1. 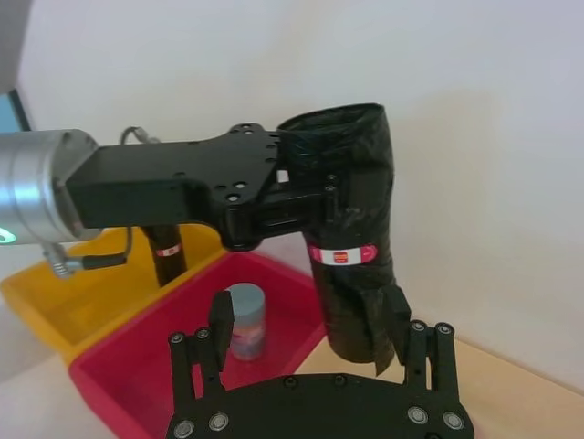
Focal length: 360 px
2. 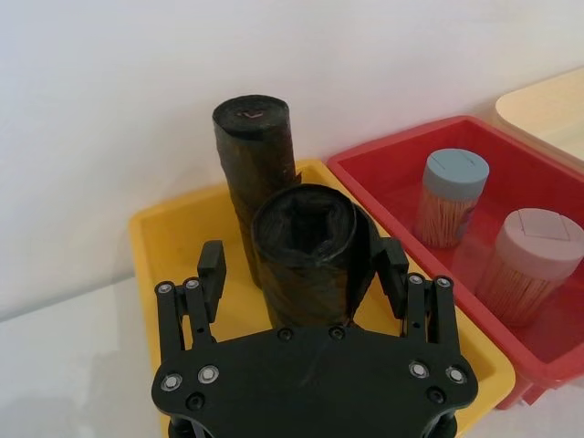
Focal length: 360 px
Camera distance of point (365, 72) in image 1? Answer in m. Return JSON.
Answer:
{"estimate_m": 0.302}
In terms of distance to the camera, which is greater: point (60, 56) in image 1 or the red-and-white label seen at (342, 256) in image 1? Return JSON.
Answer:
{"estimate": "point (60, 56) in image 1"}
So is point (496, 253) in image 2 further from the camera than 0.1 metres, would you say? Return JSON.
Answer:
{"estimate": true}
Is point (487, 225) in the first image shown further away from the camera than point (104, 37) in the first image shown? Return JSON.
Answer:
{"estimate": false}
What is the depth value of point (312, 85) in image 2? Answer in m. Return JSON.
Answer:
{"estimate_m": 0.302}
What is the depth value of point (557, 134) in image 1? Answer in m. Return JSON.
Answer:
{"estimate_m": 0.238}
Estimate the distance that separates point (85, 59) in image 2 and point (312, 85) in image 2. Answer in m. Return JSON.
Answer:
{"estimate_m": 0.168}
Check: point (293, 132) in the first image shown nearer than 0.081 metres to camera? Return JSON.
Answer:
{"estimate": false}
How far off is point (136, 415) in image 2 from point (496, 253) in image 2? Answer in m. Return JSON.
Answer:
{"estimate_m": 0.280}
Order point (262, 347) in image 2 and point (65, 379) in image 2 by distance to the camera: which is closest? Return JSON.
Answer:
{"estimate": "point (262, 347) in image 2"}
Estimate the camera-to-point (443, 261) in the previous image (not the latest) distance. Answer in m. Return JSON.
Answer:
{"estimate_m": 0.337}
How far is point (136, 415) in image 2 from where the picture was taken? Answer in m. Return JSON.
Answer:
{"estimate_m": 0.248}
